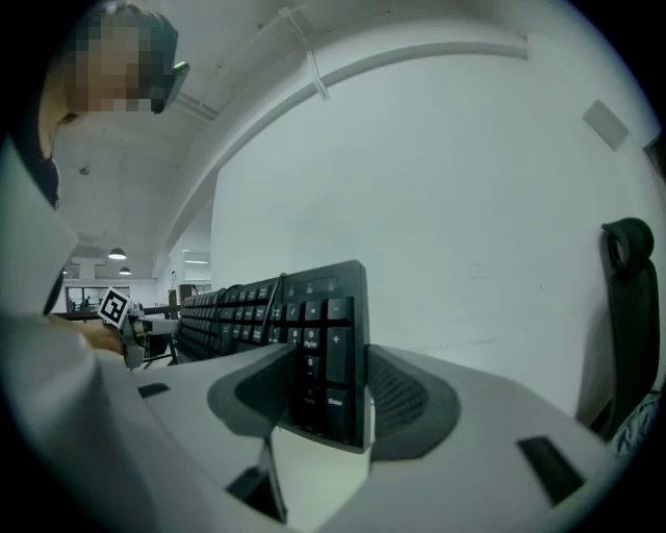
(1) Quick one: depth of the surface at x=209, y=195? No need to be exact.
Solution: approximately 131 centimetres
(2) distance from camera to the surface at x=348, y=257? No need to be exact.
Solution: approximately 49 centimetres
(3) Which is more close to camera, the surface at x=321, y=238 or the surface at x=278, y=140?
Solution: the surface at x=321, y=238
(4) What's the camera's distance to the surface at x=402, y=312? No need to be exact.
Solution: approximately 41 centimetres
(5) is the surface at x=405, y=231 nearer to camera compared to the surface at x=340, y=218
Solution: yes
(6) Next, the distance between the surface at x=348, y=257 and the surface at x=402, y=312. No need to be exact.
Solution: approximately 23 centimetres
